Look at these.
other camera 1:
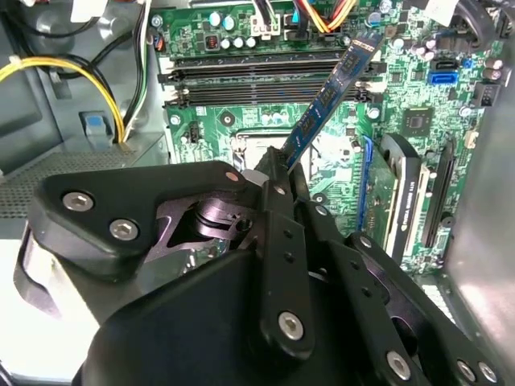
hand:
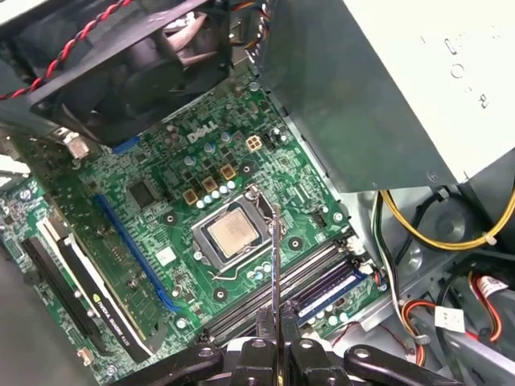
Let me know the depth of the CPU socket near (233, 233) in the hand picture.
10.2 inches
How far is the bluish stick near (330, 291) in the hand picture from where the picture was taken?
10.0 inches
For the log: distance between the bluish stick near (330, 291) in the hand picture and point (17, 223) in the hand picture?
10.0 inches
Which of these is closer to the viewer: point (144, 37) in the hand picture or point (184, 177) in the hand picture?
Point (144, 37) in the hand picture
